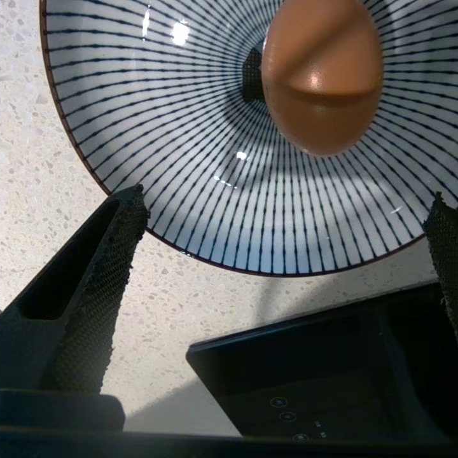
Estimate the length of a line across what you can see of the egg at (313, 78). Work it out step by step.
Real span ≈ 4.1 cm
Edge pixels: (261, 78), (382, 78)
Span in pixels = 382 − 261 = 121 px
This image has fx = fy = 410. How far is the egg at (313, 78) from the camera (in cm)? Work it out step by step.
Depth = focal length × real span ÷ span in pixels = 410 × 4.1 ÷ 121 = 13.9 cm
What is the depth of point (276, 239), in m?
0.204
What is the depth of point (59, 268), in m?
0.089
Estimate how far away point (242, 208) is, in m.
0.203
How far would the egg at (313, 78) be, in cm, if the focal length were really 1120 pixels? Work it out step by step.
Depth = focal length × real span ÷ span in pixels = 1120 × 4.1 ÷ 121 = 38.0 cm
